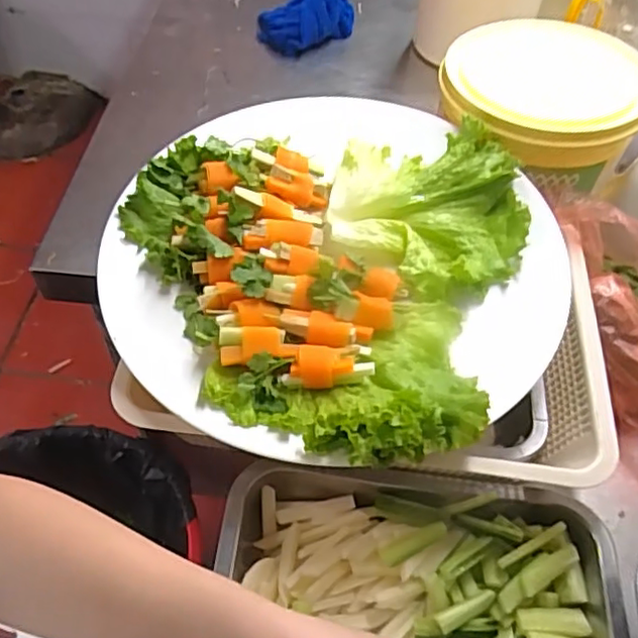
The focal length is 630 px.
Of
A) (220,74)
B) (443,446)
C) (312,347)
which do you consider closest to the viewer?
(443,446)

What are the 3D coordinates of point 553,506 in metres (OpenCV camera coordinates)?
(0.165, 0.133, 0.451)

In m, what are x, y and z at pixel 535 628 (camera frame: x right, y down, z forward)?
(0.139, 0.199, 0.405)

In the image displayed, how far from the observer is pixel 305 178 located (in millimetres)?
537

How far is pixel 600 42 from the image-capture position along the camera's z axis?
2.234ft

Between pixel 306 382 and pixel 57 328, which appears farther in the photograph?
pixel 57 328

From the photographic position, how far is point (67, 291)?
0.695 m

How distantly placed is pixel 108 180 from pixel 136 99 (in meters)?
0.215

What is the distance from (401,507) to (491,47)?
45.6 centimetres

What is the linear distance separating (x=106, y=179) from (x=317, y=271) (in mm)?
394

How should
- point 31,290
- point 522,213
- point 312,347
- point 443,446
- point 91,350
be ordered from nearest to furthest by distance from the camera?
point 443,446 < point 312,347 < point 522,213 < point 91,350 < point 31,290

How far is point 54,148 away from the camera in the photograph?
213.9 cm

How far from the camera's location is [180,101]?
0.902 metres

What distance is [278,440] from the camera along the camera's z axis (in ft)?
1.331

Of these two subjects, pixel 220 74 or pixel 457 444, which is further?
pixel 220 74

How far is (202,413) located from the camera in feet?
1.364

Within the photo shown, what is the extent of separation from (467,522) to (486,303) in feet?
0.548

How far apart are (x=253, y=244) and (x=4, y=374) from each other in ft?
4.426

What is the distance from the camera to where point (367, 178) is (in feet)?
1.763

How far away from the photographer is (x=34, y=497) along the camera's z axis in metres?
0.331

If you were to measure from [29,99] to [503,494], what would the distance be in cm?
220.8

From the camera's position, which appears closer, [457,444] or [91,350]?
[457,444]

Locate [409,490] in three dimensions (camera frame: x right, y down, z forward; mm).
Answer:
(65, 125, 459)
